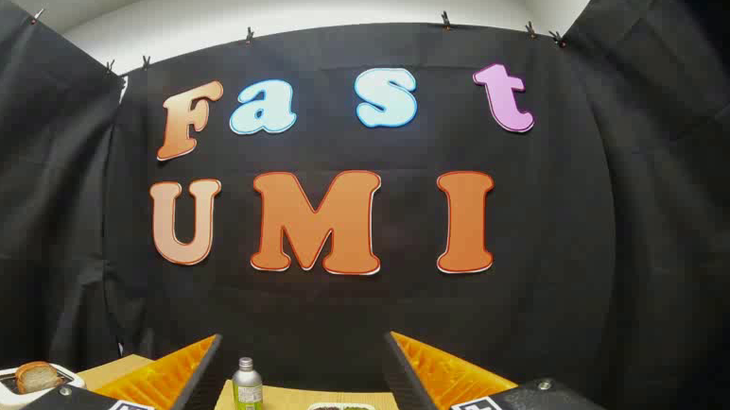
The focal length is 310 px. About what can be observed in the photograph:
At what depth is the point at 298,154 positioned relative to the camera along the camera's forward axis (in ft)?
3.086

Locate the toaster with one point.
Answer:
[10,388]

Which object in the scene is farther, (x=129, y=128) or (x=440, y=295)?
(x=129, y=128)

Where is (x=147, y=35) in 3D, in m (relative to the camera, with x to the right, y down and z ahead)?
(-1.296, -1.278, 1.318)

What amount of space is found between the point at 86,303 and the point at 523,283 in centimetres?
153.4

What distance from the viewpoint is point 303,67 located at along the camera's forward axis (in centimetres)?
103.4

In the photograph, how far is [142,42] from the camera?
130.5 centimetres

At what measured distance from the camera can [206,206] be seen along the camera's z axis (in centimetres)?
93.3

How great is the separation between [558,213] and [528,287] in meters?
0.272

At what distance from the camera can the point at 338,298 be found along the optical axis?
0.834 metres

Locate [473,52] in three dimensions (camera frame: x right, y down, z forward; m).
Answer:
(0.433, -0.645, 0.984)

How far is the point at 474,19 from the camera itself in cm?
121.0

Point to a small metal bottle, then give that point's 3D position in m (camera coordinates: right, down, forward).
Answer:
(248, 391), at (-0.216, 0.437, 0.487)

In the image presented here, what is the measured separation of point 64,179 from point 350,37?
133.7 centimetres

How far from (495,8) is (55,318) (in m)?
2.625

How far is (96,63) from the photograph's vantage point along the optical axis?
981 mm

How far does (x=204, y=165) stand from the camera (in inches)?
38.60

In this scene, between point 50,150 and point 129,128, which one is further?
point 129,128

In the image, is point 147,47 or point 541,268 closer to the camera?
point 541,268
